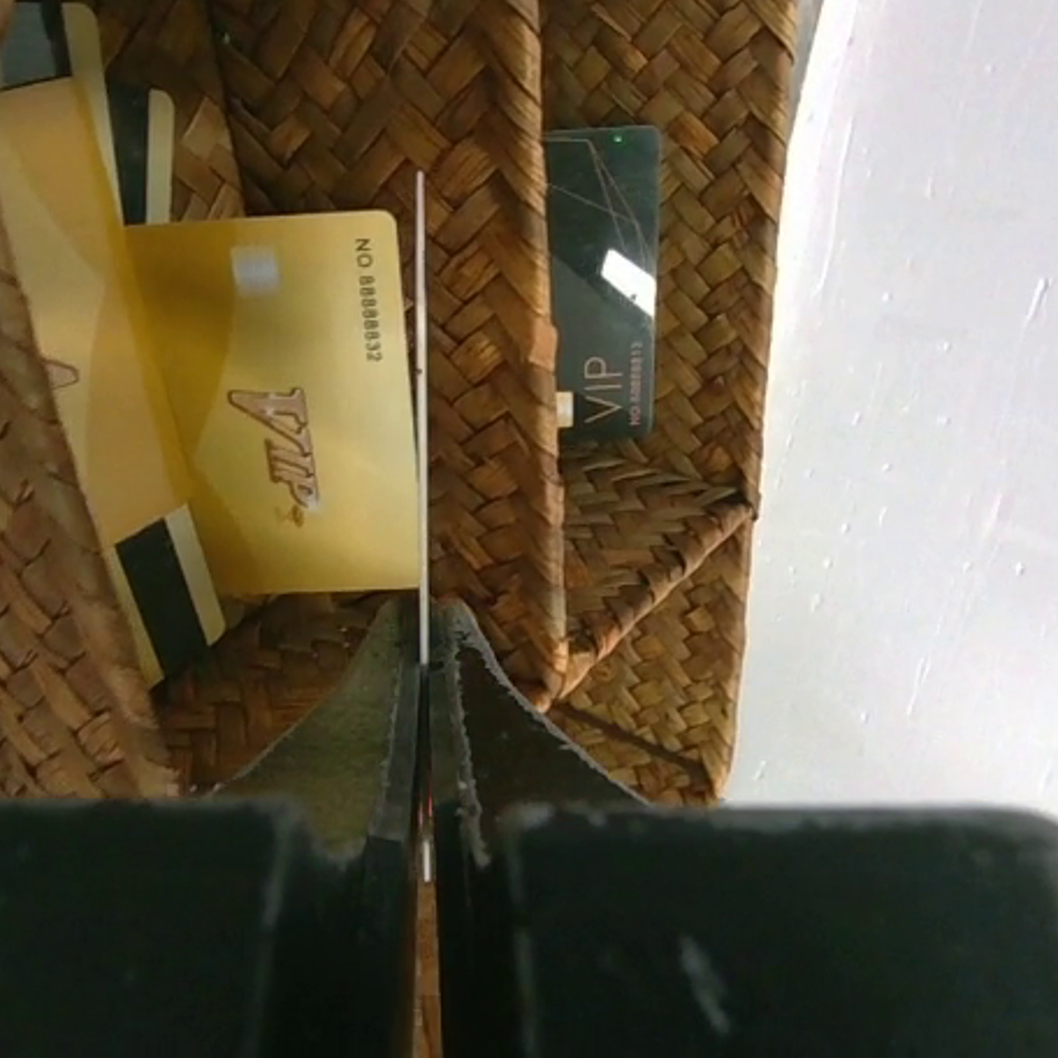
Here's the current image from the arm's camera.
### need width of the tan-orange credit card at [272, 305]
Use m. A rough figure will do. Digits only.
0.05

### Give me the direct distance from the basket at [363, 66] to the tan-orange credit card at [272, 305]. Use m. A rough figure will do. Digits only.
0.05

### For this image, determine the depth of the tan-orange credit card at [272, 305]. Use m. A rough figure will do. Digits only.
0.19

